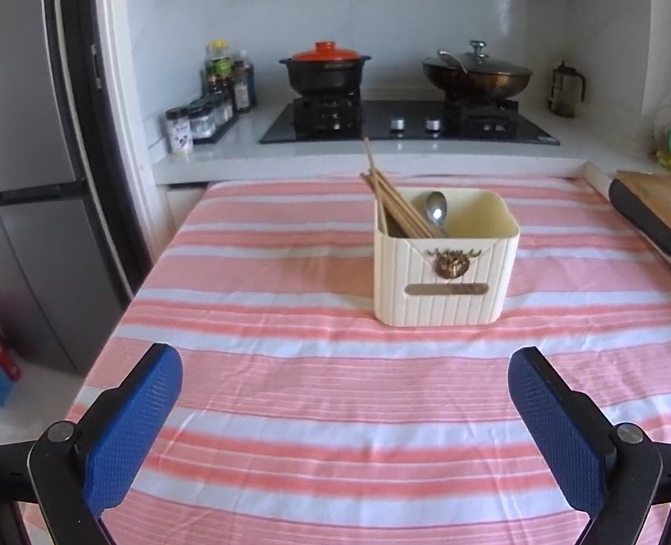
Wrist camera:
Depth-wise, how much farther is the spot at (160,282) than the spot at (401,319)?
roughly 9.2 cm
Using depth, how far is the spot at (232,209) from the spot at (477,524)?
roughly 64.7 cm
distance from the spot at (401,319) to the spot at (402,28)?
roughly 108.5 cm
